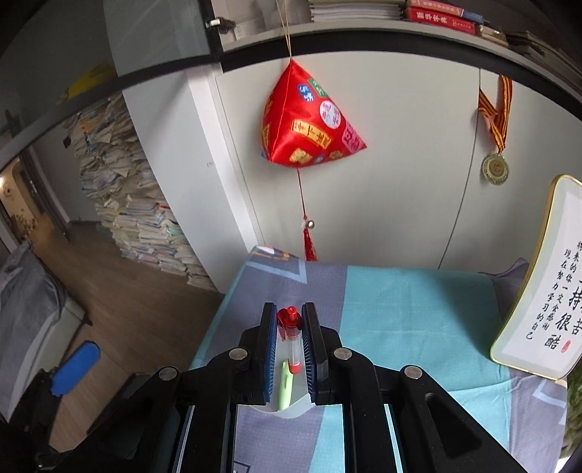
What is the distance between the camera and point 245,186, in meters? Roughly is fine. 0.58 meters
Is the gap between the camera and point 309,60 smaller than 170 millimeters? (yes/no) no
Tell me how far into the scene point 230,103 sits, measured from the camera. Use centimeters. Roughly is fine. 43 centimeters
